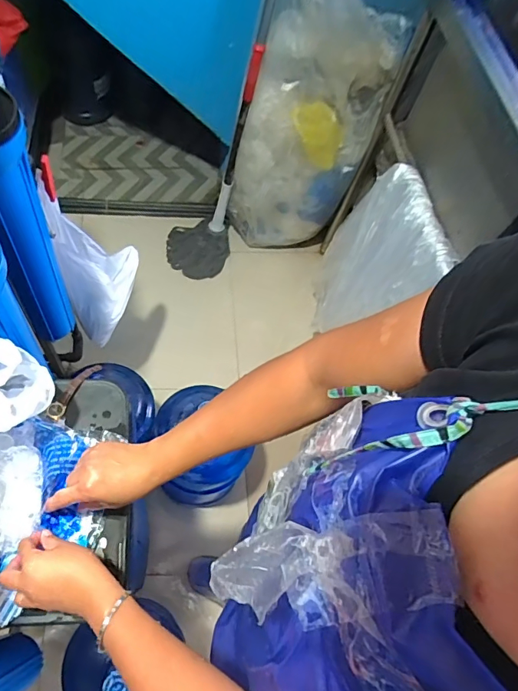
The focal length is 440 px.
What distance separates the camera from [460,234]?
1.161 metres

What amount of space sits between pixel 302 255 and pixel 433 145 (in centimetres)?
75.9

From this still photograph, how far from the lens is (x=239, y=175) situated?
159.3cm

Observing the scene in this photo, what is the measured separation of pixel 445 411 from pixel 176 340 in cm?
161.1

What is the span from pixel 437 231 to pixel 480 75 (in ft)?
0.990

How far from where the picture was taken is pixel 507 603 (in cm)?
20.6

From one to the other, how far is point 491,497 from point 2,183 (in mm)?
718

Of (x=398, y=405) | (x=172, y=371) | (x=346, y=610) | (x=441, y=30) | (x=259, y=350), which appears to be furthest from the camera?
(x=172, y=371)

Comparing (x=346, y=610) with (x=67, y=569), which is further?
(x=67, y=569)

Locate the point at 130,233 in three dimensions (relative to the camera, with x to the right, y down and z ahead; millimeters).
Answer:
(-566, -452, 1840)

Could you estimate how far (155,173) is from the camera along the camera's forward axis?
6.467ft

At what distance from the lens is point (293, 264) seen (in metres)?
1.910

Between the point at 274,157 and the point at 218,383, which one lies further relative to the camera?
the point at 218,383

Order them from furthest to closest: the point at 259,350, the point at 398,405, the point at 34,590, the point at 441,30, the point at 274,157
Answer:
the point at 259,350 > the point at 274,157 > the point at 441,30 > the point at 34,590 > the point at 398,405

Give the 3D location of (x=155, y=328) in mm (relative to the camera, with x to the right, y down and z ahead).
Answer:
(-438, -53, 1737)

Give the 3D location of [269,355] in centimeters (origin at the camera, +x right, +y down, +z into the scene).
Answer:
(1.1, 5.2, 164.4)

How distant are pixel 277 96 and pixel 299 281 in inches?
27.63

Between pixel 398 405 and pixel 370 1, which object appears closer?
pixel 398 405

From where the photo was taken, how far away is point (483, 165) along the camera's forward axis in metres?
1.001

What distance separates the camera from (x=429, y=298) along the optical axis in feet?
1.148

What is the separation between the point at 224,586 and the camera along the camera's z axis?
24.2 cm

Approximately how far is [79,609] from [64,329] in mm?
718

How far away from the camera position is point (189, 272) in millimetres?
1737
